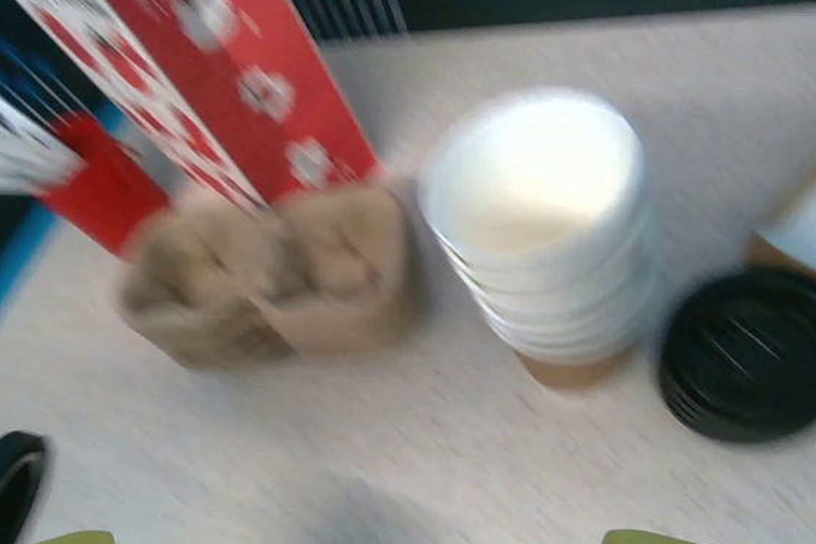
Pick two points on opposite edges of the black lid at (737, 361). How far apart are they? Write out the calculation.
True size: about 8.8 cm
Edges: (737, 273), (737, 441)
Size in pixels = 441 - 273 = 168 px
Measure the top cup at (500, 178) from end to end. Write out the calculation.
True size: about 9.1 cm
Edges: (423, 175), (642, 185)
Size in pixels = sqrt((642 - 423)^2 + (185 - 175)^2) = 219 px
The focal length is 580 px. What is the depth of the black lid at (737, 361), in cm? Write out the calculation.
Distance from the camera = focal length * true size / size in pixels = 580 * 8.8 / 168 = 30.4 cm
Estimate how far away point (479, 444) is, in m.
0.381
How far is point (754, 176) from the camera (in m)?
0.388
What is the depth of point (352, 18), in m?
0.616
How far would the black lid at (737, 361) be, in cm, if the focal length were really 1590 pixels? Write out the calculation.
Distance from the camera = focal length * true size / size in pixels = 1590 * 8.8 / 168 = 83.3 cm
